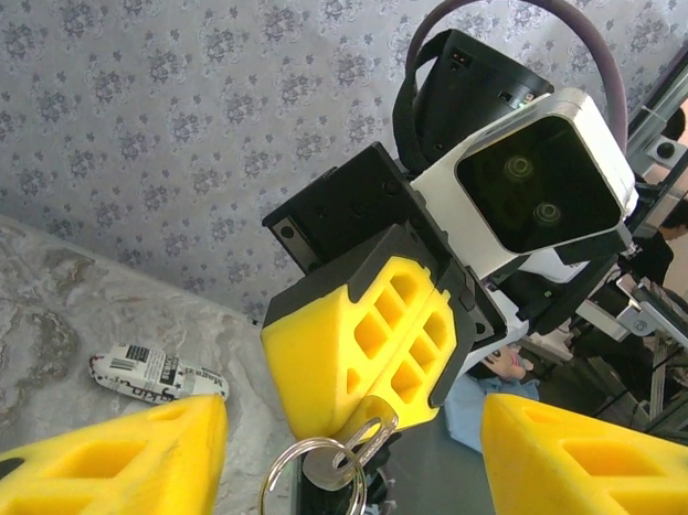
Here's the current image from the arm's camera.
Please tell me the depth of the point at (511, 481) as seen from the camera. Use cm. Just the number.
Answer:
7.7
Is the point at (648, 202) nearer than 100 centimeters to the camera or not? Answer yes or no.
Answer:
yes
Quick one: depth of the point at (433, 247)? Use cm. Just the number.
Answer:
16.2
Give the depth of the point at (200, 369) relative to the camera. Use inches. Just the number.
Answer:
21.5
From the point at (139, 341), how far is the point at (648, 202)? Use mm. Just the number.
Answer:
682
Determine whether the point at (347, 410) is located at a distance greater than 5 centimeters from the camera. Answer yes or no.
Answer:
yes
